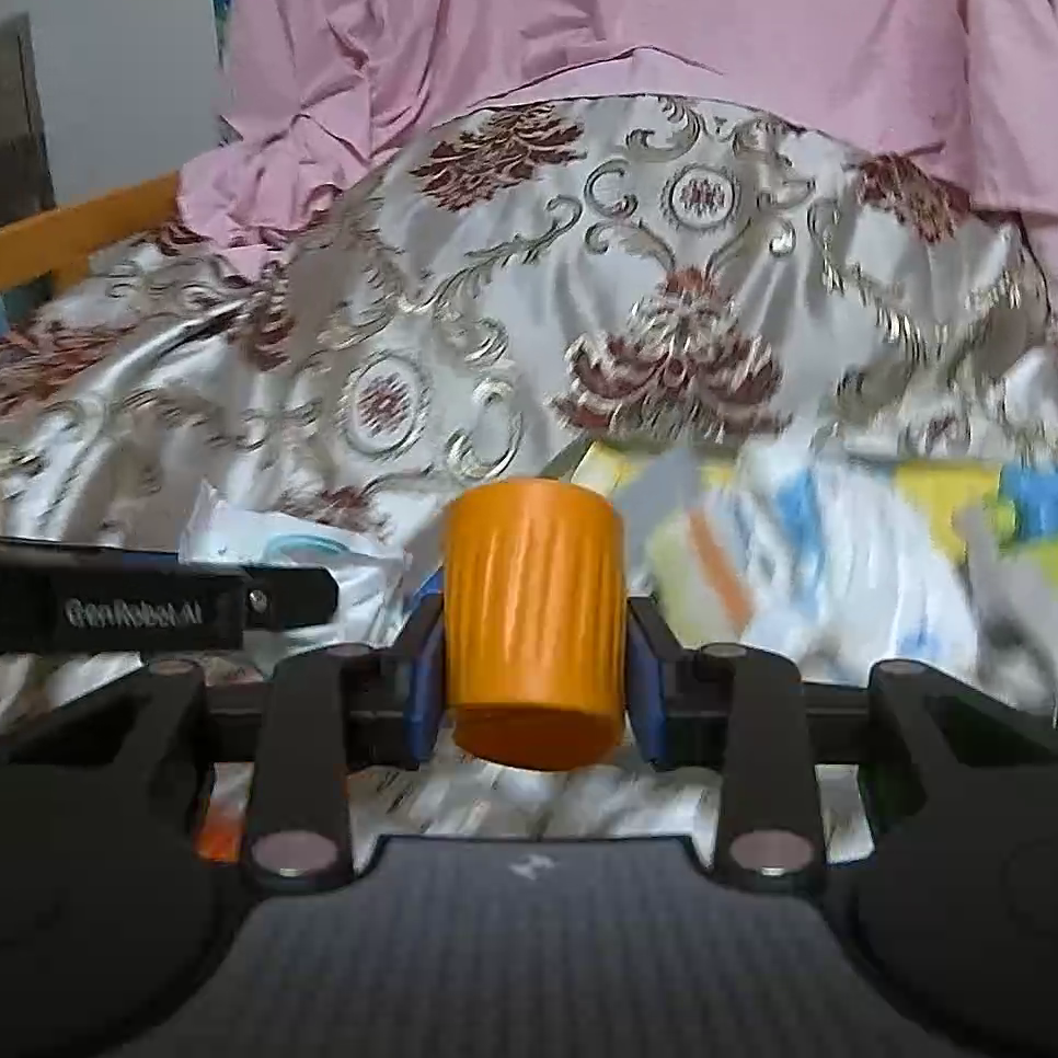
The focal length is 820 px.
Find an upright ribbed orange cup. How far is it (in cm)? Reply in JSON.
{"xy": [536, 624], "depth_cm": 11.7}
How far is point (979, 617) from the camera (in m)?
0.301
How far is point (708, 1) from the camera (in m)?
0.873
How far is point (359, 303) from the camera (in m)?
0.615
